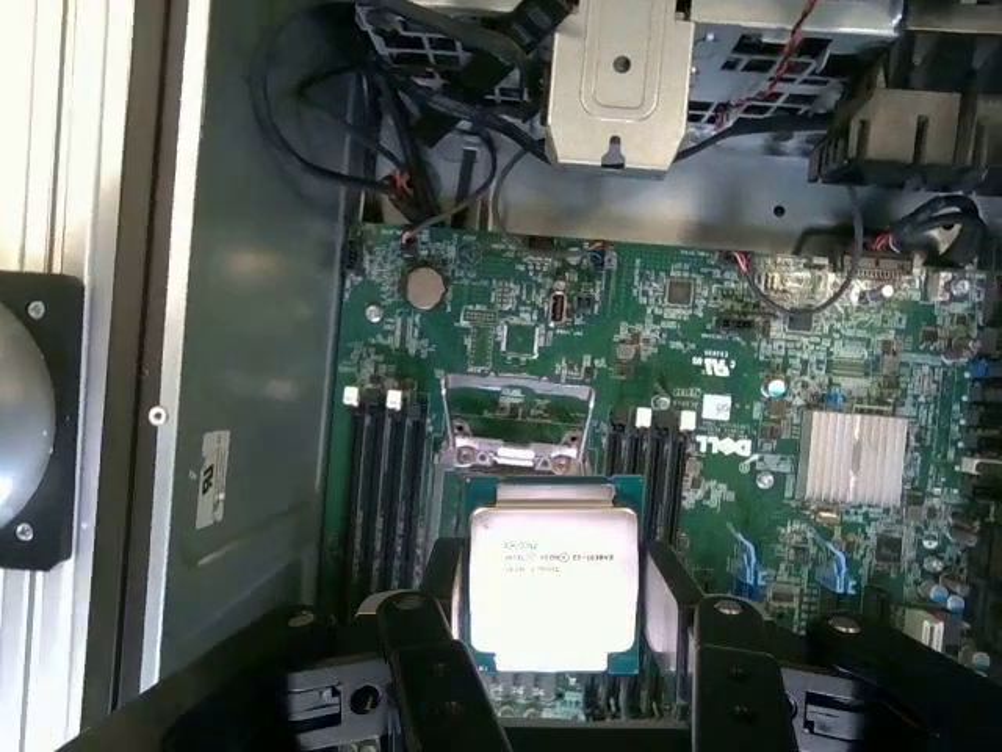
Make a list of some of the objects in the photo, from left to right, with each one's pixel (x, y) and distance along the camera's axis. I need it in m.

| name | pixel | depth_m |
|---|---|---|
| black cable | [262, 60] | 0.192 |
| black memory slot | [360, 419] | 0.298 |
| black memory slot | [370, 478] | 0.300 |
| black memory slot | [384, 533] | 0.297 |
| black memory slot | [414, 467] | 0.299 |
| black cable | [421, 184] | 0.304 |
| black cable | [473, 36] | 0.210 |
| black cable | [482, 118] | 0.254 |
| black memory slot | [616, 436] | 0.292 |
| black memory slot | [670, 514] | 0.293 |
| green computer motherboard | [800, 466] | 0.288 |
| black cable | [803, 122] | 0.270 |
| silver heat sink | [846, 459] | 0.280 |
| black cable | [973, 237] | 0.282 |

